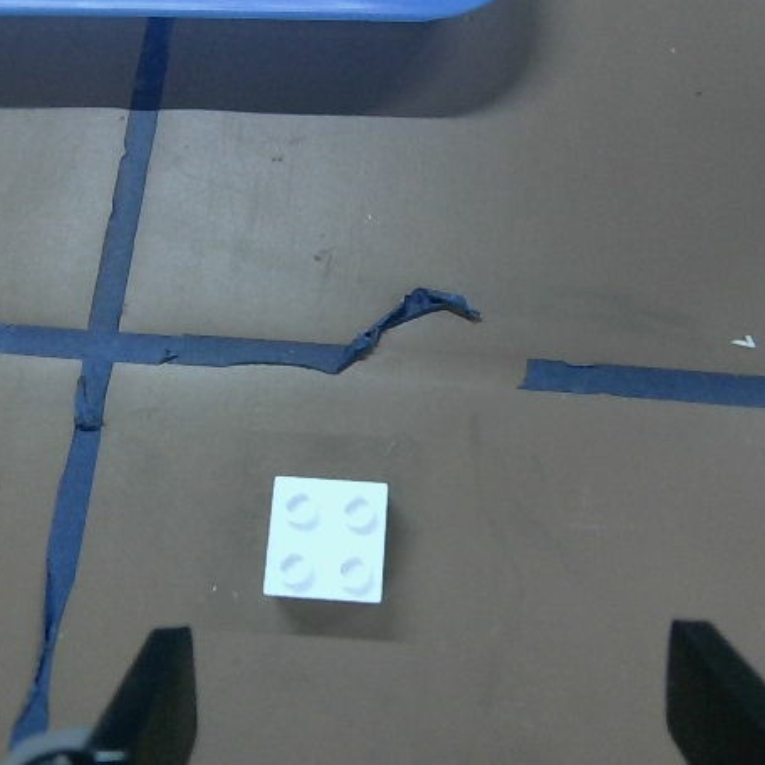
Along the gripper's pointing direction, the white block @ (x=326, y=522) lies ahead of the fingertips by 5 cm.
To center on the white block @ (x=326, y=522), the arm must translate left.
